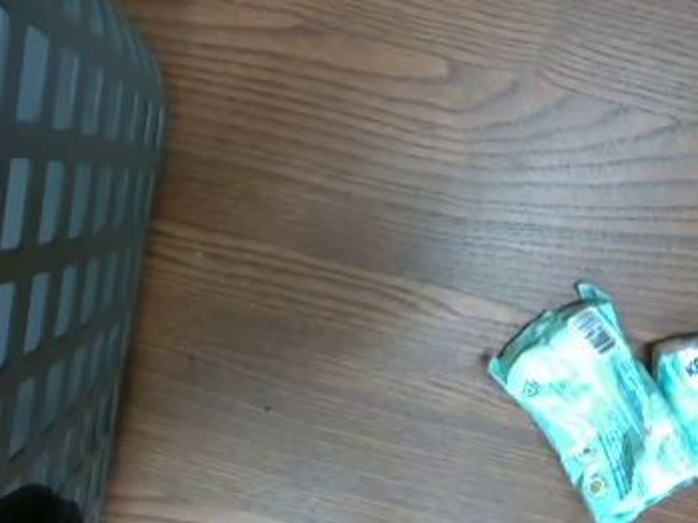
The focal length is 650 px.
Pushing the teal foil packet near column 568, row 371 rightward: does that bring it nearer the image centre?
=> no
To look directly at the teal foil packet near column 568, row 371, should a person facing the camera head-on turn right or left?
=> left
